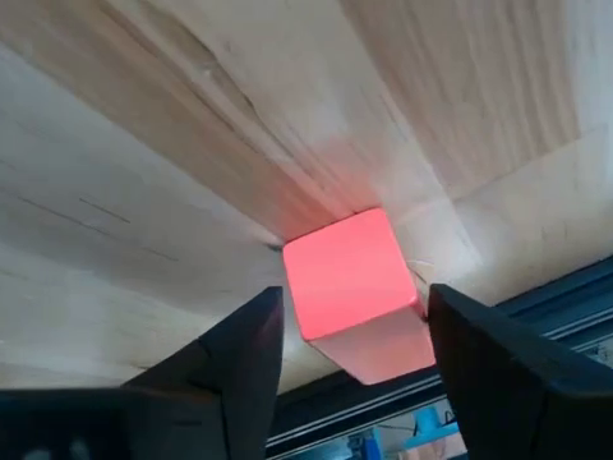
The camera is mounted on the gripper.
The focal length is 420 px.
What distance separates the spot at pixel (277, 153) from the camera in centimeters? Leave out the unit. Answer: 9.0
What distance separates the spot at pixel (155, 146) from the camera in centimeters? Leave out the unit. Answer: 8.2
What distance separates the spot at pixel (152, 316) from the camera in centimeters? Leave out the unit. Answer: 13.6
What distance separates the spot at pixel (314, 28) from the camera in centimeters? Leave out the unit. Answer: 6.9
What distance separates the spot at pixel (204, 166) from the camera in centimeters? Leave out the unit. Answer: 8.9
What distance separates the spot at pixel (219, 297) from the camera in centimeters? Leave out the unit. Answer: 13.5
